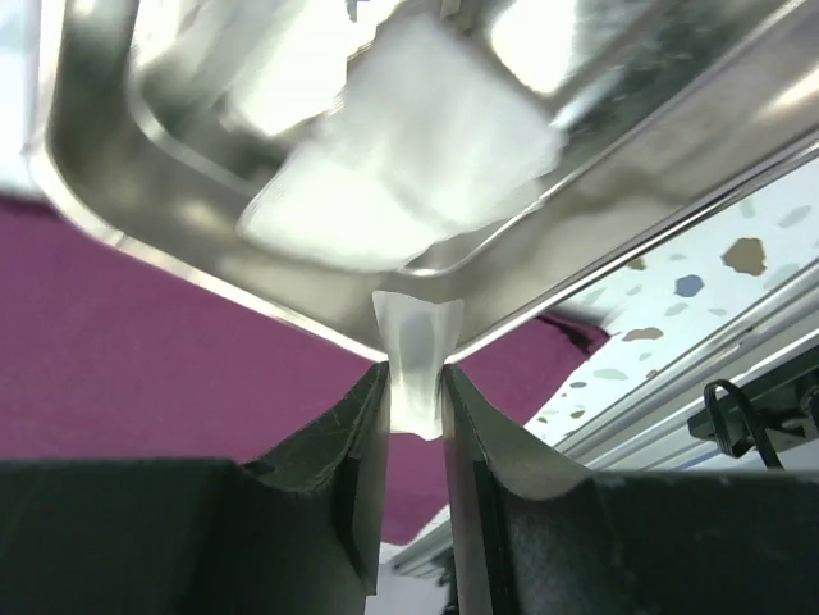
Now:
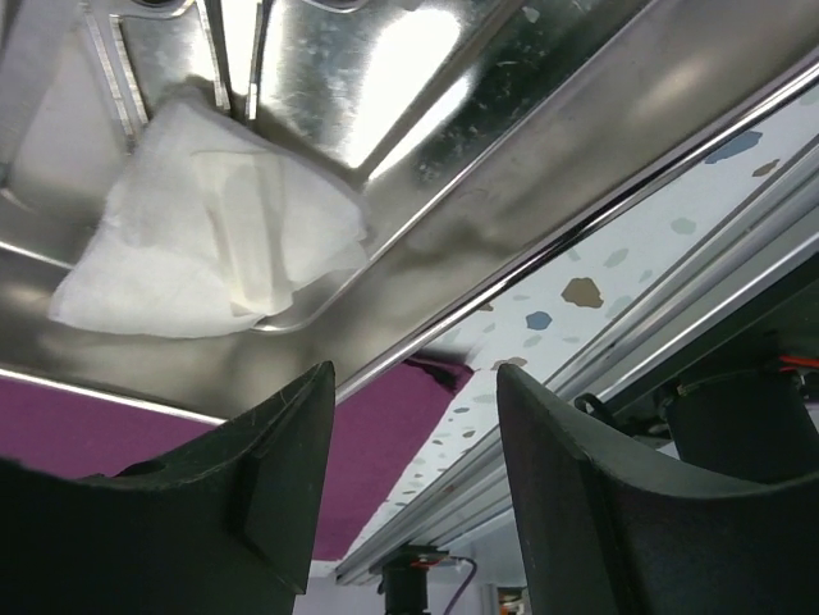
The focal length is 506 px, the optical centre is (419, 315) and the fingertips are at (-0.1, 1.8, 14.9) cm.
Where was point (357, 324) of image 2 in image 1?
[506, 272]
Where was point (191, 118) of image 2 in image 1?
[425, 28]
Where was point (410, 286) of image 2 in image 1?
[570, 233]
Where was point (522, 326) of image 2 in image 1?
[670, 290]
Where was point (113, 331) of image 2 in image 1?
[288, 251]
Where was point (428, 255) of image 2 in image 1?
[596, 201]
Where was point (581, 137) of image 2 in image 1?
[798, 71]
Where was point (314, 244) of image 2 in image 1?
[495, 175]
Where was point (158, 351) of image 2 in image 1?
[320, 279]
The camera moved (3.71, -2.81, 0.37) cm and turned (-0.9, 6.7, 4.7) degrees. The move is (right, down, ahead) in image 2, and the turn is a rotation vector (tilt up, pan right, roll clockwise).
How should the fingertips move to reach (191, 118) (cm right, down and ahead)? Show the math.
Same point in image 1: (425, 28)
Lens distortion: small
Corrected for the turn = (425, 28) rotated by (0.9, -6.7, -4.7) degrees = (341, 18)
Parallax in x = 341 − 191 = 150 px
Pixels from centre = 341 − 419 = -78 px
Depth = (focal length × move right − pixels from centre × move ahead) / parallax = (506 × 3.71 − (-78) × 0.37) / 150 = (1877.26 − (-28.86)) / 150 = 1906.12 / 150 = 12.7 cm
Right of the camera = (x − centre x) × depth / focal length = (191 − 419) × 12.7 / 506 = -5.7 cm
Down from the camera = (y − centre y) × depth / focal length = (118 − 315) × 12.7 / 506 = -4.9 cm
From the fingertips = (right, down, depth) − fingertips = (-5.7, -4.9, 12.7) − (-0.1, 1.8, 14.9) = (-5.6, -6.7, -2.2) cm
Between the fingers? no
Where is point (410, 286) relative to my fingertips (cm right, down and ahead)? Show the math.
Same point in image 1: (570, 233)
Lens distortion: small
Corrected for the turn = (570, 233) rotated by (0.9, -6.7, -4.7) degrees = (501, 218)
Parallax in x = 501 − 410 = 91 px
Pixels from centre = 501 − 419 = 82 px
Depth = (focal length × move right − pixels from centre × move ahead) / parallax = (506 × 3.71 − 82 × 0.37) / 91 = (1877.26 − 30.34) / 91 = 1846.92 / 91 = 20.3 cm
Right of the camera = (x − centre x) × depth / focal length = (410 − 419) × 20.3 / 506 = -0.4 cm
Down from the camera = (y − centre y) × depth / focal length = (286 − 315) × 20.3 / 506 = -1.2 cm
From the fingertips = (right, down, depth) − fingertips = (-0.4, -1.2, 20.3) − (-0.1, 1.8, 14.9) = (-0.3, -3.0, 5.4) cm
Between the fingers? no
